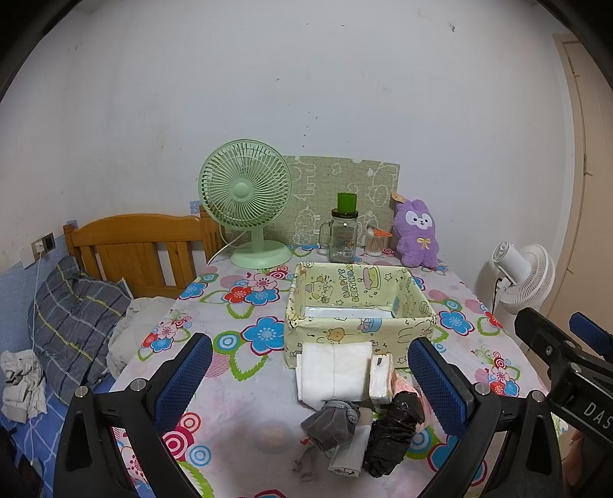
- What is the depth value of the floral tabletop located at [245, 307], in inches?
- 18 inches
- depth of the point at [219, 449]
In inches, please.
- 8 inches
- Looking at this photo, what's the depth of the white wall located at [307, 84], in inches?
- 22 inches
- Is the point at [133, 332] nearer than 11 inches to the camera or not?
- no
- Compare the point at [276, 307] with the point at [215, 99]: which one is closer to the camera?
- the point at [276, 307]
- Give an estimate of the distance between the white wall located at [307, 84] and the point at [323, 179]. In inches, please.
- 12 inches
- Can you see whether the point at [304, 336] or the point at [218, 270] is farther from the camera?
- the point at [218, 270]
- Depth of the point at [323, 179] from the viewer, in inches?
- 27 inches
